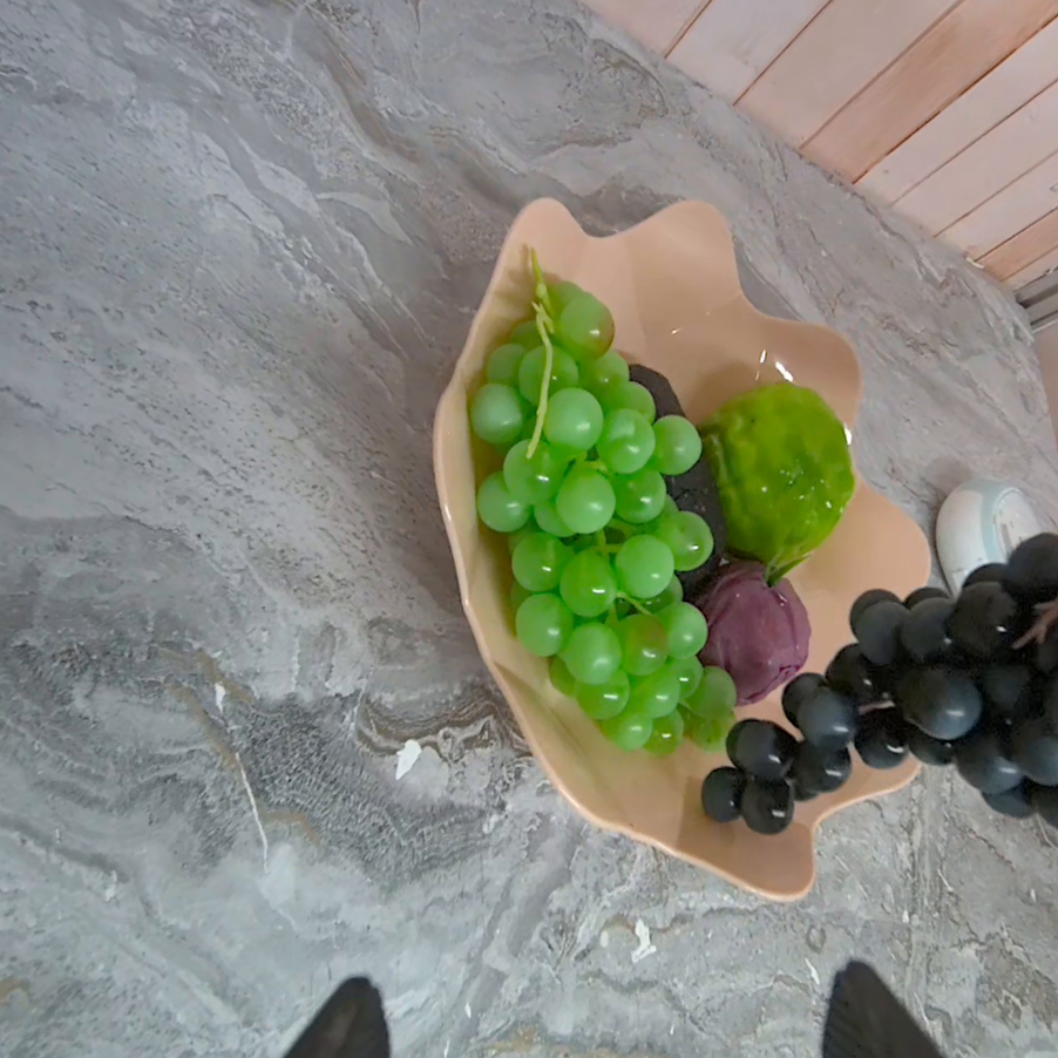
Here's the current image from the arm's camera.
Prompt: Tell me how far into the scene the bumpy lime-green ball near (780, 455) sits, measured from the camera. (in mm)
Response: Approximately 299 mm.

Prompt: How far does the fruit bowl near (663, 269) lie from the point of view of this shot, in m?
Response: Approximately 0.321 m.

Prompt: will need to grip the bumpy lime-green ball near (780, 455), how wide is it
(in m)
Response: Approximately 0.053 m.

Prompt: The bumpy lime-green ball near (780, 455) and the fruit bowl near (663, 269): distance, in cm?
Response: Approximately 8.8 cm.

